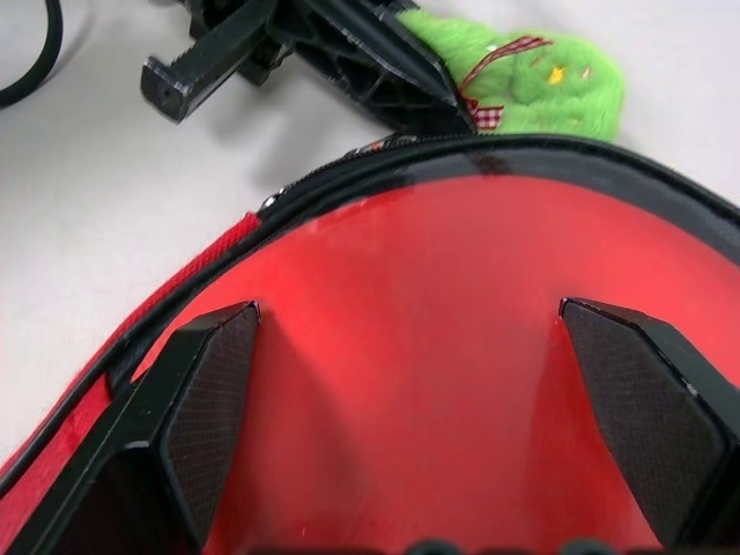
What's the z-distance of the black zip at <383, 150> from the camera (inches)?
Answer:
5.2
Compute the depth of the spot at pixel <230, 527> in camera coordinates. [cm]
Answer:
8.4
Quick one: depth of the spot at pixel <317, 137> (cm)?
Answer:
16.8
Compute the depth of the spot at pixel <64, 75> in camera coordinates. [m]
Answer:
0.179
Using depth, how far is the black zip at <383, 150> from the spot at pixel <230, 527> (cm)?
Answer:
10.0
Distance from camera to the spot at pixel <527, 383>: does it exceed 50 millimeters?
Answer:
Yes
